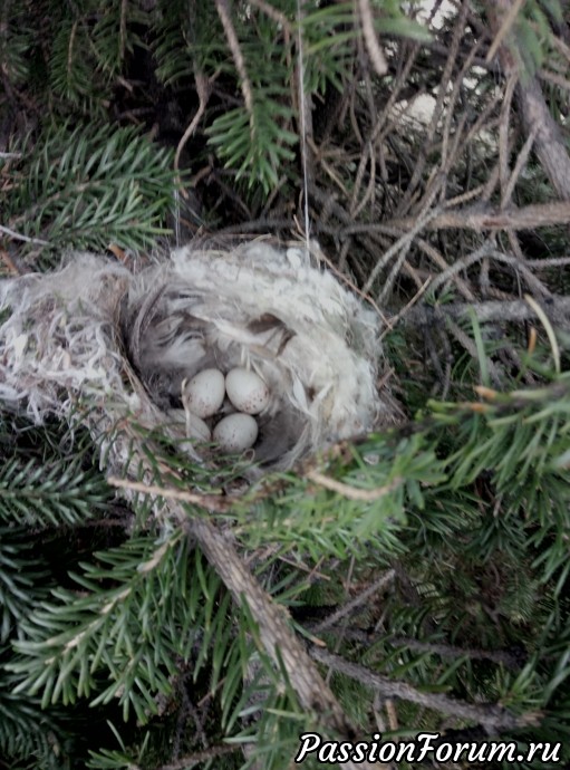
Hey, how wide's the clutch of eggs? The real width of the clutch of eggs is roughly 29mm.
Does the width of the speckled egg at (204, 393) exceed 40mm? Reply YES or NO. NO
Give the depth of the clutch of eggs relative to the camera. From the viewpoint of this photo, the clutch of eggs is 376mm away.
